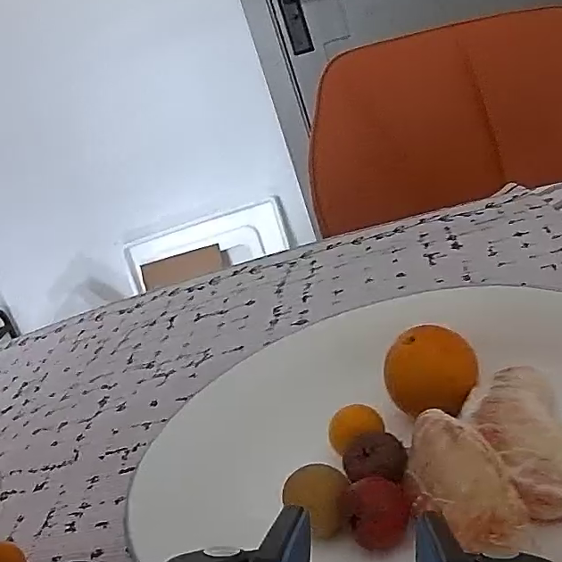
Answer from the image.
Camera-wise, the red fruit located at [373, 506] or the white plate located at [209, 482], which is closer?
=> That would be the red fruit.
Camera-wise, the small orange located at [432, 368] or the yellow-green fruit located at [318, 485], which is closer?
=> That would be the yellow-green fruit.
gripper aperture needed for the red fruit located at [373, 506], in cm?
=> Around 2.3 centimetres across.
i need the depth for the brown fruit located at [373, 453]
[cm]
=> That's 24.4 centimetres.
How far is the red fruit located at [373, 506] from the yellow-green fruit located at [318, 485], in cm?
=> Best guess: 2.2 centimetres.
